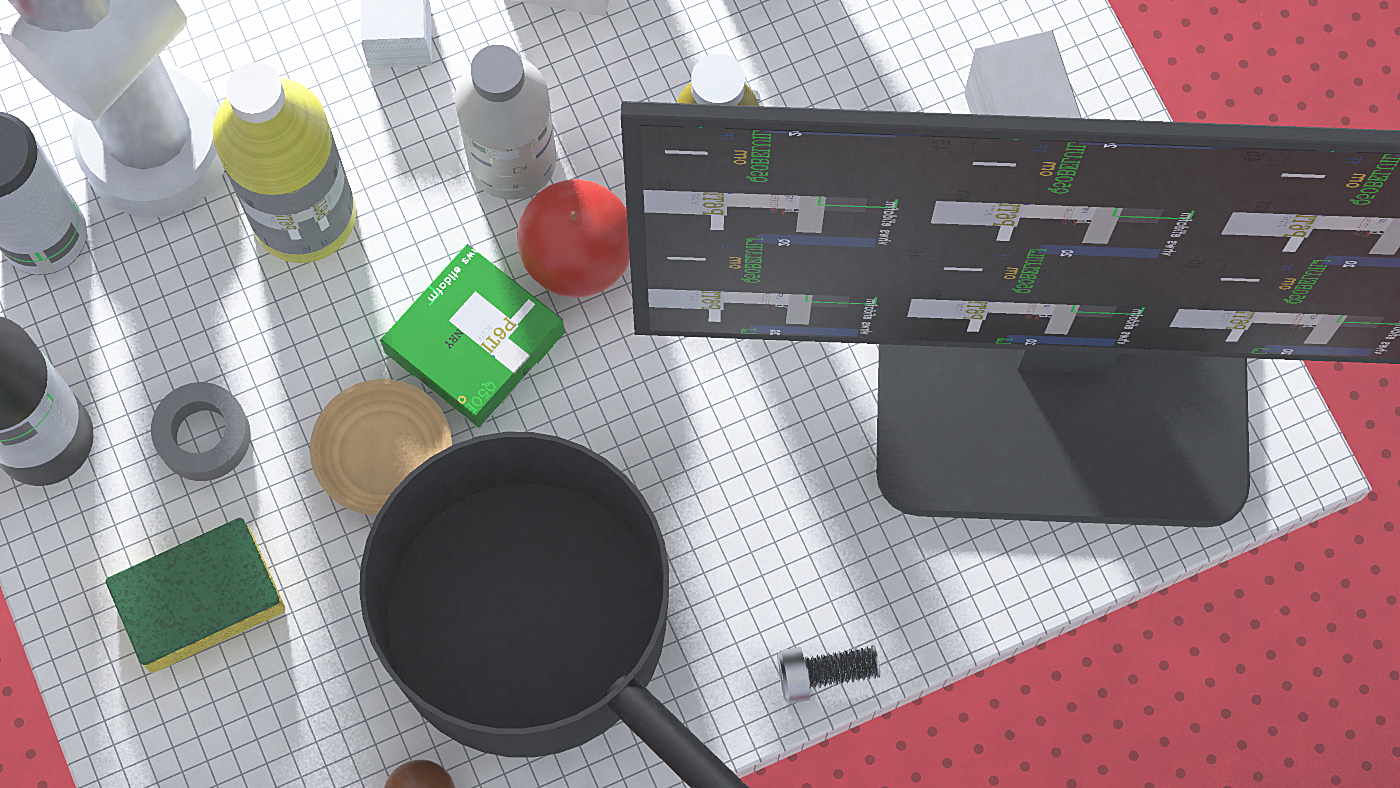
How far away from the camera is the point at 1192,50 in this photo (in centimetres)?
247.1

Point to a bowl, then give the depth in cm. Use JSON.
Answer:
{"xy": [374, 441], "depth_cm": 152.9}

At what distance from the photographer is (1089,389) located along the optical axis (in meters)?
1.53

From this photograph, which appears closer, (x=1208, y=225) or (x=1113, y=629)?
(x=1208, y=225)

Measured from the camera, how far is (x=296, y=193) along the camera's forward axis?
1464 millimetres

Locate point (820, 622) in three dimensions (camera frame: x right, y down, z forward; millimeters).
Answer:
(70, 133, 1502)

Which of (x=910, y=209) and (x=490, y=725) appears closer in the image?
(x=910, y=209)

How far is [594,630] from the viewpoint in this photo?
149.6 centimetres

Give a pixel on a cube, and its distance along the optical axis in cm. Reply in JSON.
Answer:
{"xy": [396, 33], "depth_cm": 156.8}

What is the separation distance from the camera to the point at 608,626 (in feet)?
4.91

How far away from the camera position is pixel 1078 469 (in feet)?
4.98

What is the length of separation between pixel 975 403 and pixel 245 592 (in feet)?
1.45

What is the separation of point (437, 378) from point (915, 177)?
39.8 cm

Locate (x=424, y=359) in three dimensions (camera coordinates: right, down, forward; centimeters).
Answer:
(-16.2, -2.0, 151.9)

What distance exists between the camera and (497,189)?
5.136ft

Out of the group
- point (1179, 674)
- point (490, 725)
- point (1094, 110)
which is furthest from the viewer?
point (1179, 674)

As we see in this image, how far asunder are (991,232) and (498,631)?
398 millimetres

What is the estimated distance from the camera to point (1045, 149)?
1.19 m

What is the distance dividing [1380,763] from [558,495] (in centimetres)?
104.9
